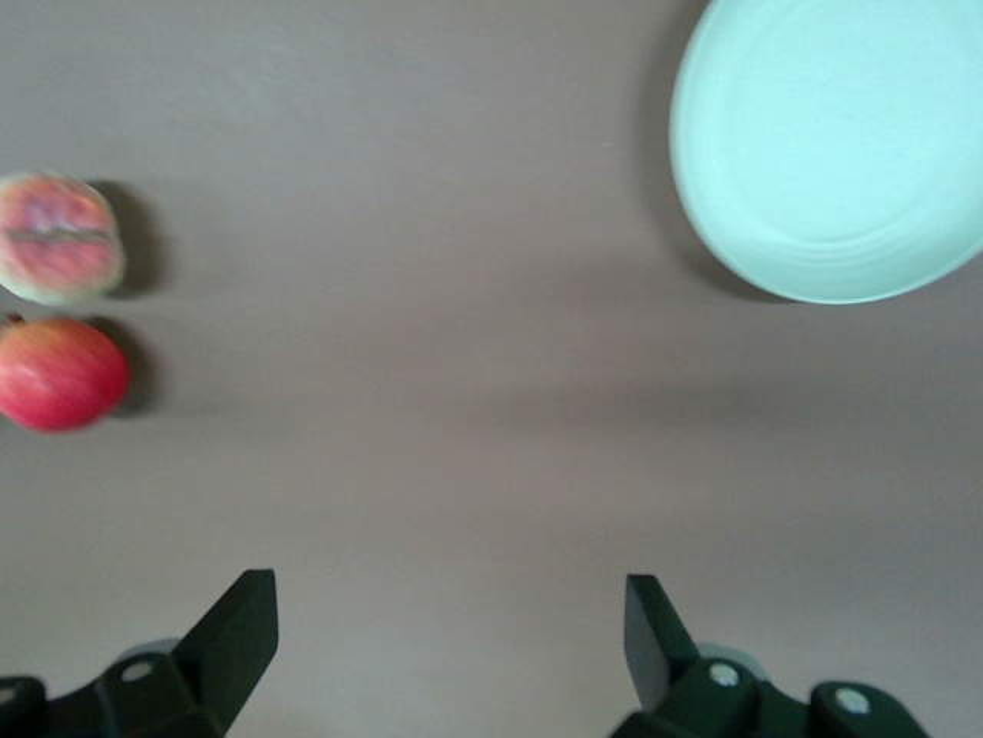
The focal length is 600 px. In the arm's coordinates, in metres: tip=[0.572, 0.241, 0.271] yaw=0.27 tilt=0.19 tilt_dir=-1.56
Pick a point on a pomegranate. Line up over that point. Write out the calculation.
Pomegranate: at (63, 369)
Spot straight below the gripper: (494, 341)
Gap right in the picture ≈ -0.278 m
Gap up in the picture ≈ -0.004 m
Picture right, in the arm's axes = (cos(yaw), sin(yaw)) = (cos(0.27), sin(0.27)) = (0.964, 0.267)
Picture up, in the arm's axes = (-sin(yaw), cos(yaw)) = (-0.267, 0.964)
Move = gap right × picture right + gap up × picture up = -0.278 × (0.964, 0.267) + (-0.004) × (-0.267, 0.964) = (-0.267, -0.078) m
Goal = tip + move = (0.572, 0.241) + (-0.267, -0.078) = (0.305, 0.163) m
Length of the move = √((-0.267)² + (-0.078)²) = 0.278 m
Lined up to begin with (within 0.02 m)? 0.278 ≥ 0.02, so no
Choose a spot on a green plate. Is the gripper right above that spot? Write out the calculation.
Green plate: at (827, 126)
Spot straight below the gripper: (494, 341)
Gap right in the picture ≈ 0.209 m
Gap up in the picture ≈ 0.138 m
Picture right, in the arm's axes = (cos(yaw), sin(yaw)) = (cos(0.27), sin(0.27)) = (0.964, 0.267)
Picture up, in the arm's axes = (-sin(yaw), cos(yaw)) = (-0.267, 0.964)
Move = gap right × picture right + gap up × picture up = 0.209 × (0.964, 0.267) + 0.138 × (-0.267, 0.964) = (0.165, 0.189) m
Goal = tip + move = (0.572, 0.241) + (0.165, 0.189) = (0.737, 0.430) m
Length of the move = √(0.165² + 0.189²) = 0.251 m
Lined up (within 0.02 m)? 0.251 ≥ 0.02, so no
